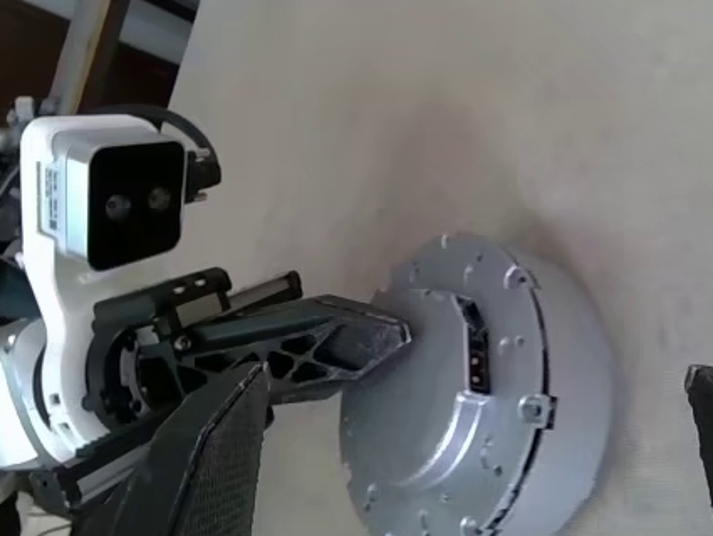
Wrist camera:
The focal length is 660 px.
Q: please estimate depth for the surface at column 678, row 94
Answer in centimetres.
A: The depth is 18.5 centimetres.
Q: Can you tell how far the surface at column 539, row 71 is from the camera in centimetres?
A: Depth: 24.1 centimetres.
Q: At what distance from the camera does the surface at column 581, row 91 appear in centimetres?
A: I'd estimate 21.9 centimetres.
